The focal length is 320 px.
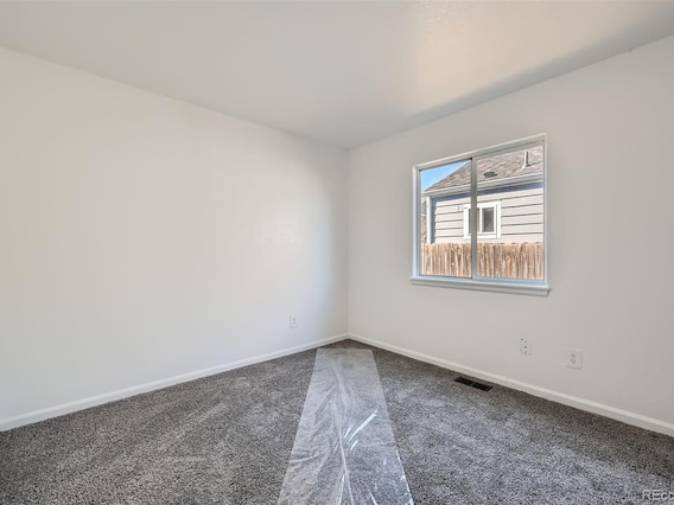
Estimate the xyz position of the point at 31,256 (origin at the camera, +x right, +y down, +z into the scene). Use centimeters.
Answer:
(-195, 3, 204)

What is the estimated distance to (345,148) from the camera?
3872 millimetres

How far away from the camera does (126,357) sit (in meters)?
2.39

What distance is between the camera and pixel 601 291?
2091mm

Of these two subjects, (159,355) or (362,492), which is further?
(159,355)

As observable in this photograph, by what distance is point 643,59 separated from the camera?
192cm

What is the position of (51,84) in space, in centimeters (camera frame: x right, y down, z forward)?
(-188, -111, 211)

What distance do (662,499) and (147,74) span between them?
3717mm

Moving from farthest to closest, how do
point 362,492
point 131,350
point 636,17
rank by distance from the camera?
point 131,350, point 636,17, point 362,492

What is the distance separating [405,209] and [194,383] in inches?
99.6

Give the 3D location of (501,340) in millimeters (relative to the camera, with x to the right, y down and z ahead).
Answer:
(1335, 717, 2567)

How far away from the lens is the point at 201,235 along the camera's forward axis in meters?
2.76

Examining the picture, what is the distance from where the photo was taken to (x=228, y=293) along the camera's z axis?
292 cm

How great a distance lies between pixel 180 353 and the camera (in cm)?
265

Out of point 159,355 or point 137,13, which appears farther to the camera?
point 159,355

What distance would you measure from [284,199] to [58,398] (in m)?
2.34

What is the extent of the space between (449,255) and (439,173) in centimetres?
81

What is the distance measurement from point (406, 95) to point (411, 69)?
1.19 feet

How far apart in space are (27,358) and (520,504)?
112 inches

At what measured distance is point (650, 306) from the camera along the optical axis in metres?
1.91

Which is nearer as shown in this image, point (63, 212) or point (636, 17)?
point (636, 17)

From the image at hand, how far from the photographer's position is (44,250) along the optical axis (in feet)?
6.84

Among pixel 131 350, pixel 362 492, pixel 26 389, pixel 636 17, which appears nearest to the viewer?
pixel 362 492
